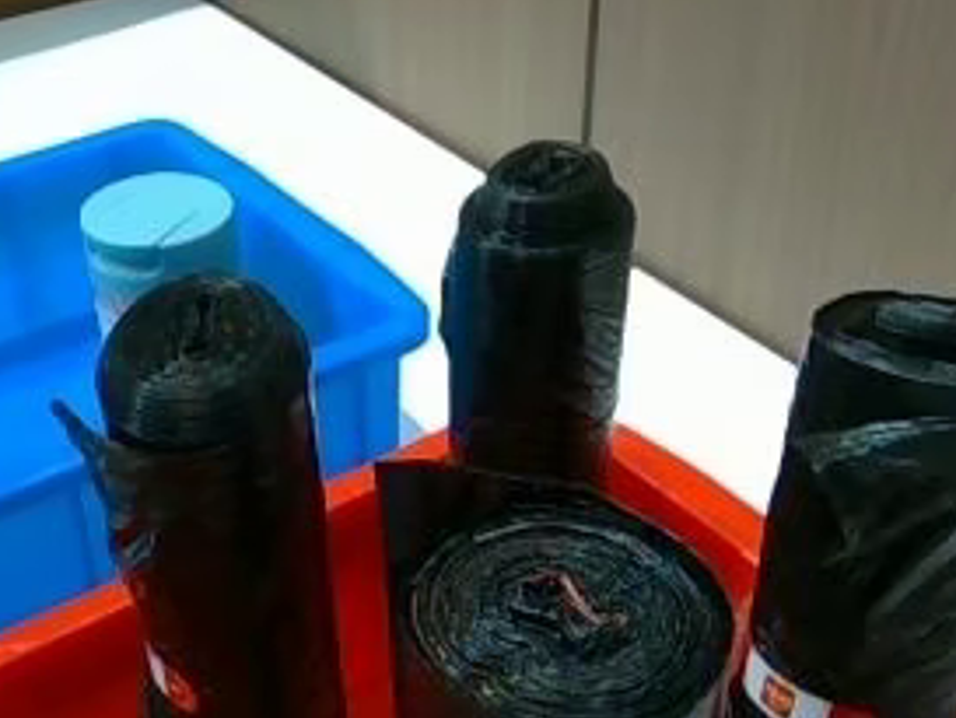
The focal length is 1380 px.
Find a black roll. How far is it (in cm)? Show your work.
Position in the image: (544, 236)
Edge pixels: (442, 297), (626, 318)
Span in the image = √((626 − 442)² + (318 − 297)²) = 185 px
True span ≈ 4.1 cm
Depth = focal length × true span / span in the image = 1380 × 4.1 / 185 = 30.6 cm
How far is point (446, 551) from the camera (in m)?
0.201
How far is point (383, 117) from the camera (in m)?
0.691
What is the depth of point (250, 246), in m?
0.482
